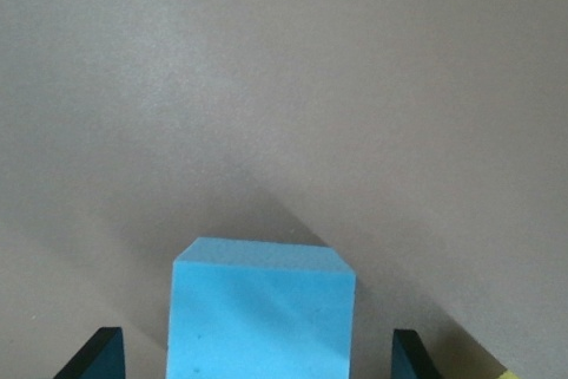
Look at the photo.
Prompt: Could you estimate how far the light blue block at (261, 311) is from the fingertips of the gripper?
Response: 25 mm.

